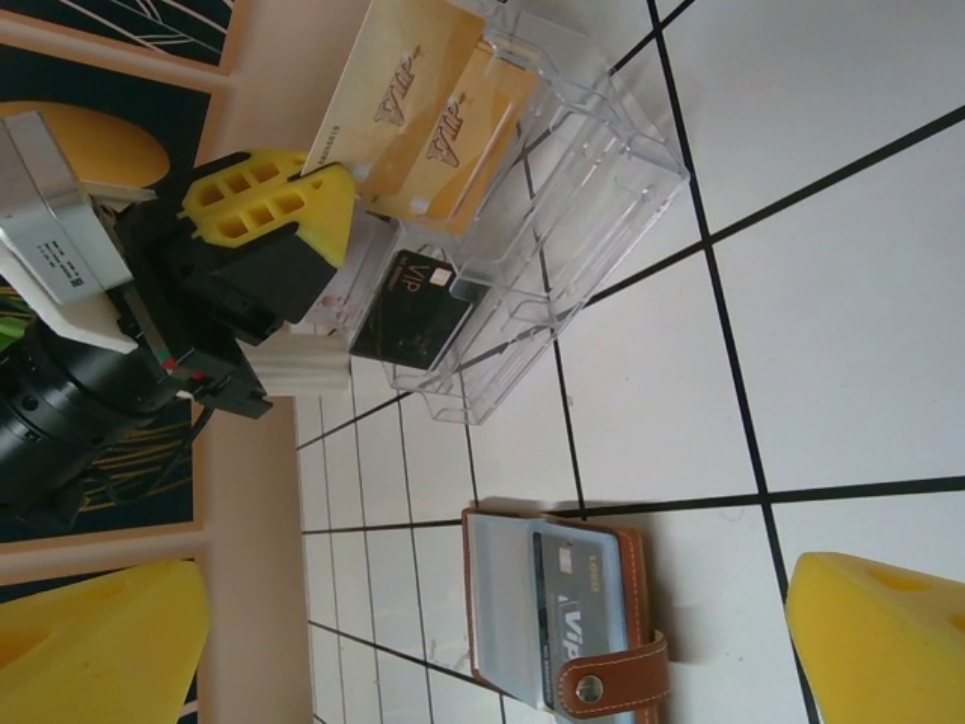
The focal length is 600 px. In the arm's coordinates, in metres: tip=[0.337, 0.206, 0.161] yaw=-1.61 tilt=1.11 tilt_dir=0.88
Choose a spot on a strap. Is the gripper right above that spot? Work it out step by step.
Strap: pixel (609, 691)
Where the gripper would land: (931, 508)
Error right in the image ≈ -0.091 m
Error up in the image ≈ -0.072 m
Image right, in the arm's axes = (cos(yaw), sin(yaw)) = (cos(-1.61), sin(-1.61)) = (-0.039, -0.999)
Image up, in the arm's axes = (-sin(yaw), cos(yaw)) = (0.999, -0.039)
Move = error right * image right + error up * image up = -0.091 * (-0.039, -0.999) + (-0.072) * (0.999, -0.039) = (-0.068, 0.094) m
Target = tip + move = (0.337, 0.206) + (-0.068, 0.094) = (0.269, 0.300) m
Length of the move = sqrt((-0.068)^2 + 0.094^2) = 0.116 m
Lined up (within 0.02 m)? 0.116 >= 0.02, so no
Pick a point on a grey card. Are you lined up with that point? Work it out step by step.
Grey card: pixel (582, 598)
Where the gripper would land: (931, 508)
Error right in the image ≈ -0.134 m
Error up in the image ≈ -0.050 m
Image right, in the arm's axes = (cos(yaw), sin(yaw)) = (cos(-1.61), sin(-1.61)) = (-0.039, -0.999)
Image up, in the arm's axes = (-sin(yaw), cos(yaw)) = (0.999, -0.039)
Move = error right * image right + error up * image up = -0.134 * (-0.039, -0.999) + (-0.050) * (0.999, -0.039) = (-0.045, 0.136) m
Target = tip + move = (0.337, 0.206) + (-0.045, 0.136) = (0.292, 0.342) m
Length of the move = sqrt((-0.045)^2 + 0.136^2) = 0.143 m
Lined up (within 0.02 m)? 0.143 >= 0.02, so no
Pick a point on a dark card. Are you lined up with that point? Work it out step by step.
Dark card: pixel (422, 311)
Where the gripper would land: (931, 508)
Error right in the image ≈ -0.210 m
Error up in the image ≈ 0.092 m
Image right, in the arm's axes = (cos(yaw), sin(yaw)) = (cos(-1.61), sin(-1.61)) = (-0.039, -0.999)
Image up, in the arm's axes = (-sin(yaw), cos(yaw)) = (0.999, -0.039)
Move = error right * image right + error up * image up = -0.210 * (-0.039, -0.999) + 0.092 * (0.999, -0.039) = (0.100, 0.206) m
Target = tip + move = (0.337, 0.206) + (0.100, 0.206) = (0.437, 0.412) m
Length of the move = sqrt(0.100^2 + 0.206^2) = 0.229 m
Lined up (within 0.02 m)? 0.229 >= 0.02, so no
